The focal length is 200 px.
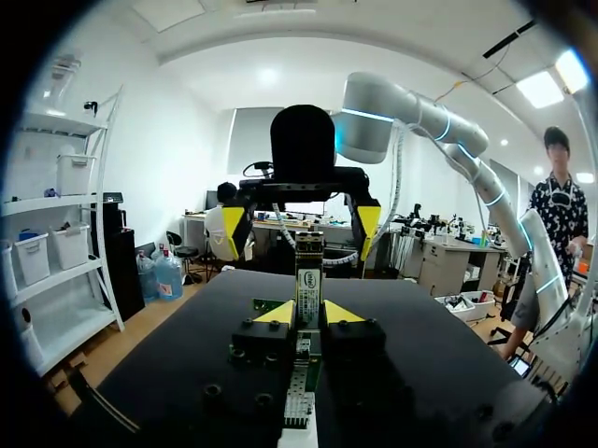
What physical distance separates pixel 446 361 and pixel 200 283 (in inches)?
93.38

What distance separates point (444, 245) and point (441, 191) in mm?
1657

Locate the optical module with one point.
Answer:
[308,274]

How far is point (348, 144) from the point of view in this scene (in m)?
0.33

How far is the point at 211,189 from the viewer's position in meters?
3.04

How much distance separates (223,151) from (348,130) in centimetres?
325.3

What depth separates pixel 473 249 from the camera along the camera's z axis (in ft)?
4.92

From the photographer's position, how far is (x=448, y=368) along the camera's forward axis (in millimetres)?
210

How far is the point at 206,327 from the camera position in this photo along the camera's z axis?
0.31 metres

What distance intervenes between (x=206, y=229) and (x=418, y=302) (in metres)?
2.09

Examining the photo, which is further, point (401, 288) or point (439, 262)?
point (439, 262)

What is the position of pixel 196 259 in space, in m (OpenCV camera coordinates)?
(-1.693, 0.479, 2.621)

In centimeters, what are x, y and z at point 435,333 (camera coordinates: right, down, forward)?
(28.4, 23.4, 32.2)

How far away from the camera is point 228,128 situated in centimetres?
290.3

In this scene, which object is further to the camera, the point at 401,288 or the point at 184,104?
the point at 184,104

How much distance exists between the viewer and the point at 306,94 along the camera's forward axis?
2387mm

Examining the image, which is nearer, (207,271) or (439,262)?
(439,262)

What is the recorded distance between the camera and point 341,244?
2.85 metres
